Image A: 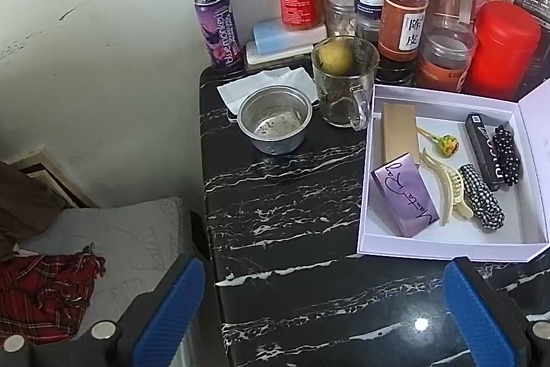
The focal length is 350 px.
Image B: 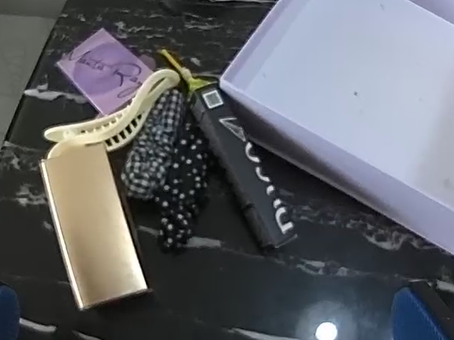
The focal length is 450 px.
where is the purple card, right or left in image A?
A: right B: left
A
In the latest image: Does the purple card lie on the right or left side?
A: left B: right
A
